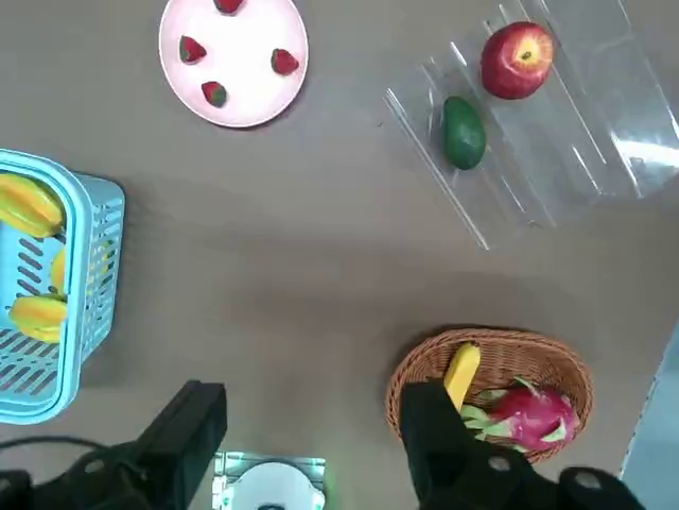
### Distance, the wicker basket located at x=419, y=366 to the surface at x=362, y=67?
469 millimetres

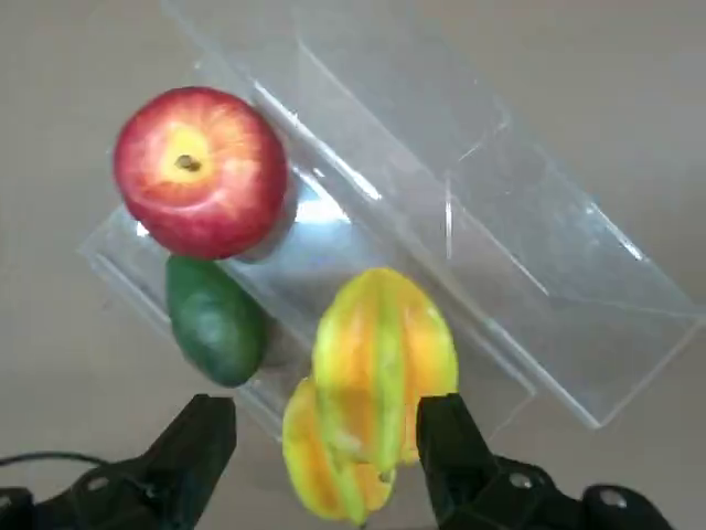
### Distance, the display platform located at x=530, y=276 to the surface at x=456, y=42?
198 millimetres

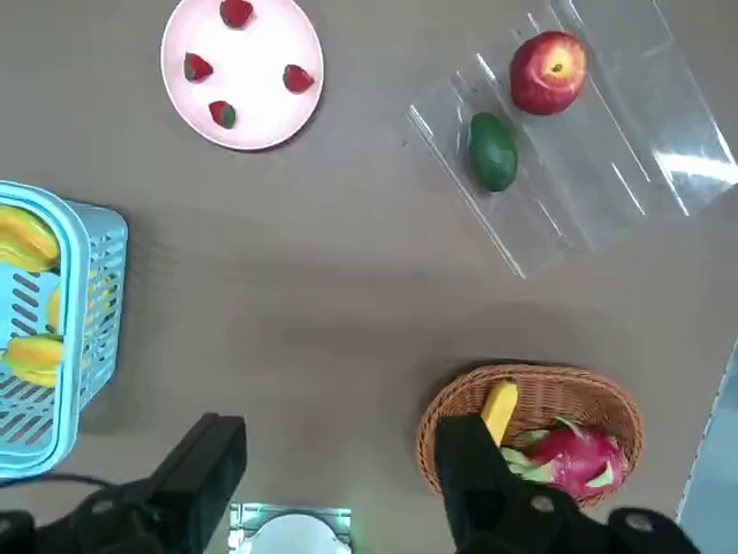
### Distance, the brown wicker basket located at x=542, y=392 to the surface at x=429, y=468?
208 millimetres

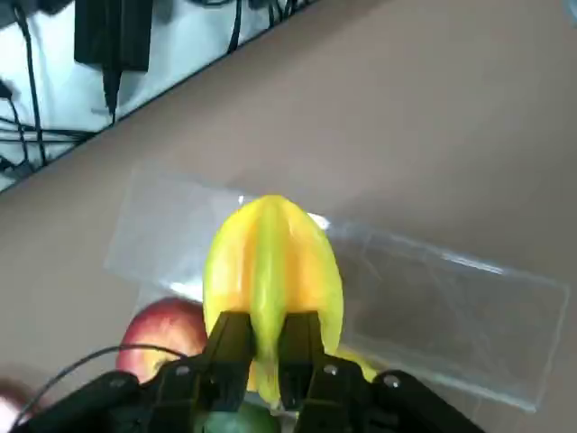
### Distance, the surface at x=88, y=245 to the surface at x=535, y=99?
506 millimetres

